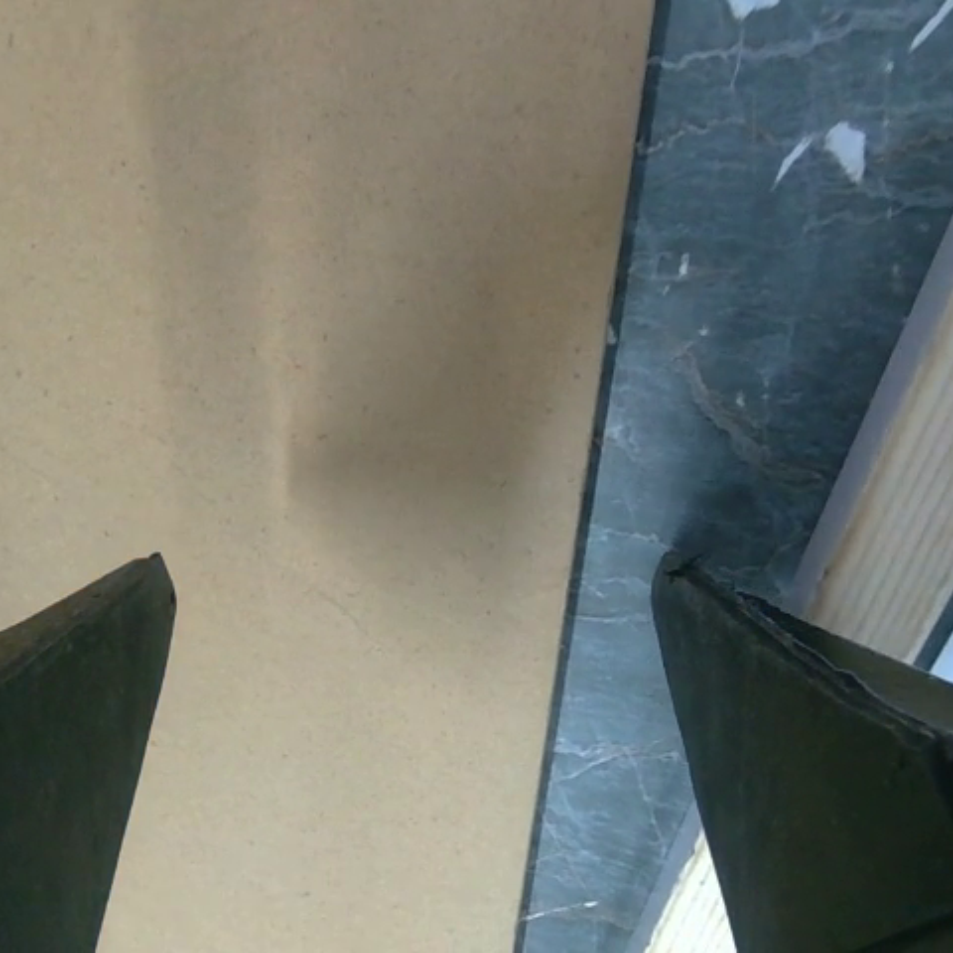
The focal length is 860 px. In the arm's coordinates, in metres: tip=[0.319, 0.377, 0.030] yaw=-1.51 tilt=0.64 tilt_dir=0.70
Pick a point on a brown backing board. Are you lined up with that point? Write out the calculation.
Brown backing board: at (94, 282)
Going straight down, the gripper lands at: (453, 530)
Error right in the image ≈ -0.081 m
Error up in the image ≈ 0.042 m
Image right, in the arm's axes = (cos(yaw), sin(yaw)) = (cos(-1.51), sin(-1.51)) = (0.061, -0.998)
Image up, in the arm's axes = (-sin(yaw), cos(yaw)) = (0.998, 0.061)
Move = error right × image right + error up × image up = -0.081 × (0.061, -0.998) + 0.042 × (0.998, 0.061) = (0.037, 0.083) m
Goal = tip + move = (0.319, 0.377) + (0.037, 0.083) = (0.356, 0.460) m
Length of the move = √(0.037² + 0.083²) = 0.091 m
Lined up (within 0.02 m)? 0.091 ≥ 0.02, so no
